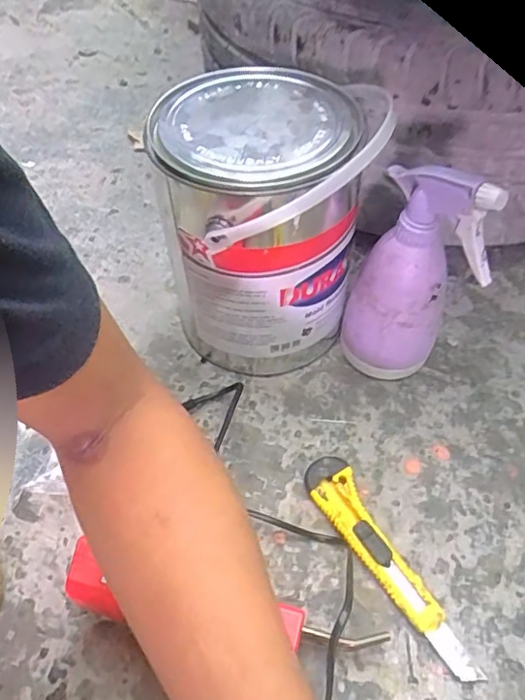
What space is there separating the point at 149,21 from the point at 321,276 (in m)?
0.792

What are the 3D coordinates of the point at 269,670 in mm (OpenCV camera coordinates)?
(3, 139, 244)

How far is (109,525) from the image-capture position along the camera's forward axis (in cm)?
27.7

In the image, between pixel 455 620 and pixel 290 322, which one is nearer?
pixel 455 620

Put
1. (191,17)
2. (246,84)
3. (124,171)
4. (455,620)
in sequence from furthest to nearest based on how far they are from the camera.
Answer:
(191,17), (124,171), (246,84), (455,620)

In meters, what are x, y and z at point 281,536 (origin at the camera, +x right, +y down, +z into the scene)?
(0.015, 0.145, 0.438)

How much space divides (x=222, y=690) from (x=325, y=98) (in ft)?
1.294

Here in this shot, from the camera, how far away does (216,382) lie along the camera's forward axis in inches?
20.72

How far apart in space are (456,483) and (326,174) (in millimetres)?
272

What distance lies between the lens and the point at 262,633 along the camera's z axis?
0.825 ft

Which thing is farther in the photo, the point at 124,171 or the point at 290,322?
the point at 124,171

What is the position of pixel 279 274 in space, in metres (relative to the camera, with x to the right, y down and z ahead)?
(0.013, -0.058, 0.432)

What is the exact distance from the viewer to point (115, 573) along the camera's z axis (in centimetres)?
27.8

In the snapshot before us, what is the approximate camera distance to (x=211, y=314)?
18.74 inches

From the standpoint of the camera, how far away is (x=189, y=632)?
0.252 metres

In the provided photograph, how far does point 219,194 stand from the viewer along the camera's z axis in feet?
1.251

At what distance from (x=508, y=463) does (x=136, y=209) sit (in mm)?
492

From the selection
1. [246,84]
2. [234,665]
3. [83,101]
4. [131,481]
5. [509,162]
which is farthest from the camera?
[83,101]

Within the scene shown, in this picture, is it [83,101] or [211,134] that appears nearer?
[211,134]

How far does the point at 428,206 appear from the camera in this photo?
41.3 cm

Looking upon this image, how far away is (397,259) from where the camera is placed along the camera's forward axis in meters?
0.442

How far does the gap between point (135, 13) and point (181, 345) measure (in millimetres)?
799

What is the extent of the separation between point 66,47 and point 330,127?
2.465 ft
